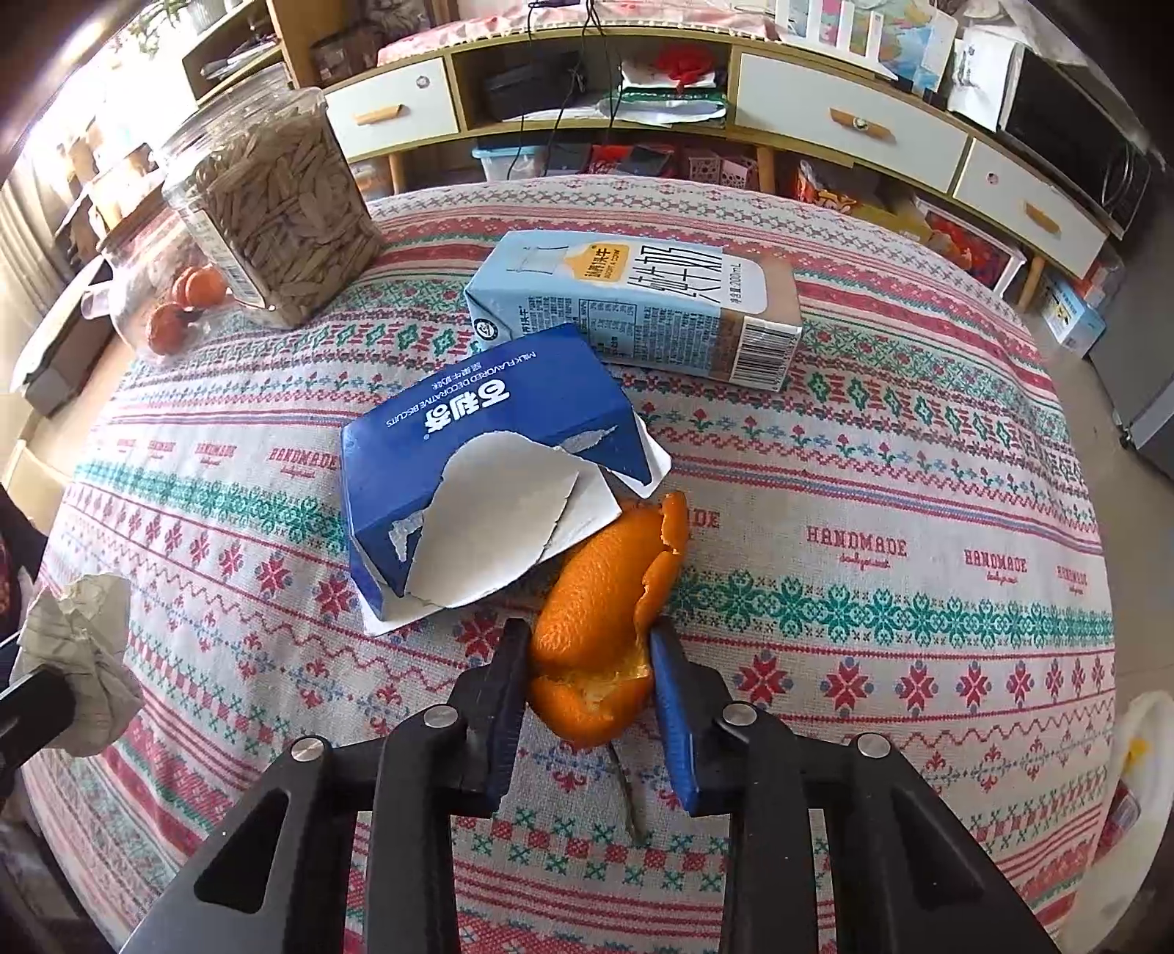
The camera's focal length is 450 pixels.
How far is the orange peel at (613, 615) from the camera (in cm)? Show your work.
Actual size ≈ 2.8 cm
Opposite edges: (547, 599), (651, 624)
Size in pixels = sqrt((651 - 547)^2 + (624 - 599)^2) = 107 px
Depth = focal length * actual size / size in pixels = 450 * 2.8 / 107 = 11.8 cm
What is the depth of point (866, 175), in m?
0.628
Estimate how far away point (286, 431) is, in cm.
16.4
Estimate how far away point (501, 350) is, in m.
0.143
